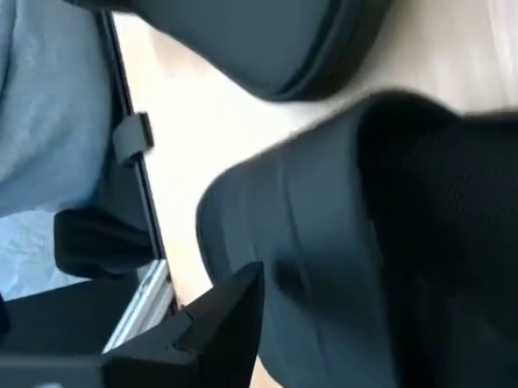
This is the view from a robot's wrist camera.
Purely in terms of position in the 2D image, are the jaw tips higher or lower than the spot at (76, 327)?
higher
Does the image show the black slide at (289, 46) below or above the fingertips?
above
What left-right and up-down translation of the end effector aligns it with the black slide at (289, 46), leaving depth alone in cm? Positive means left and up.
1.5, 6.4
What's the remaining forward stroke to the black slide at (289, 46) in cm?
5.3
